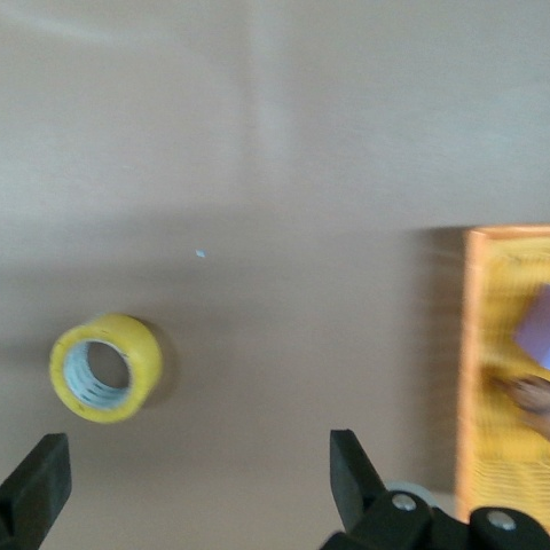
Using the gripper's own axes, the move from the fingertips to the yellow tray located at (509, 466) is 0.294 m to the right, 0.163 m down and 0.258 m forward.
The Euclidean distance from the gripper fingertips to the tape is 0.321 m.
